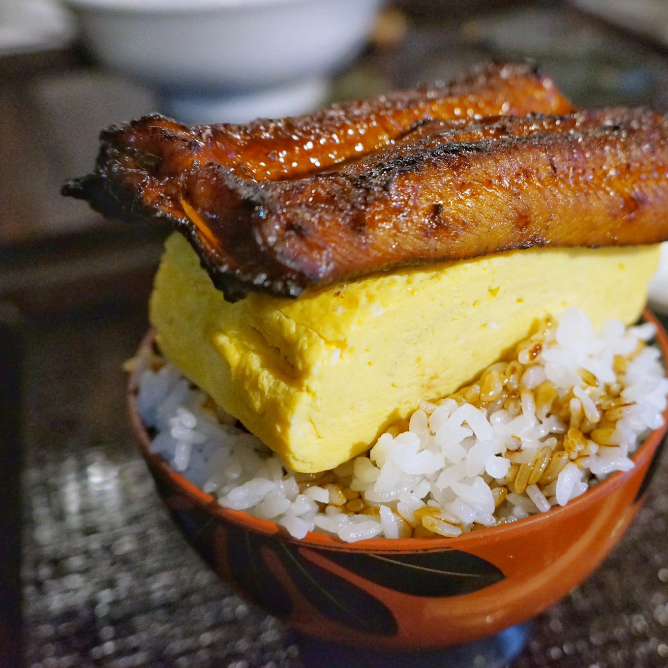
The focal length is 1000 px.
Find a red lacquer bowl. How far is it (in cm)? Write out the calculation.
Position in the image: (409, 566)
Edges: (208, 562), (619, 538)
Size in pixels = sqrt((619 - 208)^2 + (562 - 538)^2) = 412 px
True size: about 8.6 cm
Depth = focal length * true size / size in pixels = 1000 * 8.6 / 412 = 20.9 cm
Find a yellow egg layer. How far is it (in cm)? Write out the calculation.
Position in the image: (372, 336)
Edges: (183, 372), (646, 283)
Size in pixels = sqrt((646 - 183)^2 + (372 - 283)^2) = 471 px
True size: about 9.8 cm
Depth = focal length * true size / size in pixels = 1000 * 9.8 / 471 = 20.8 cm
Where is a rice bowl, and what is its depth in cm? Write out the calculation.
Position in the image: (440, 445)
Edges: (182, 473), (665, 405)
Size in pixels = sqrt((665 - 182)^2 + (473 - 405)^2) = 488 px
True size: about 10.5 cm
Depth = focal length * true size / size in pixels = 1000 * 10.5 / 488 = 21.5 cm
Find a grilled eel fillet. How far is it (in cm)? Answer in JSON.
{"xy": [436, 199], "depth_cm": 19.7}
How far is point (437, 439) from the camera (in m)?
0.208
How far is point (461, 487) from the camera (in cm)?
20.6
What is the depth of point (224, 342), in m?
0.205
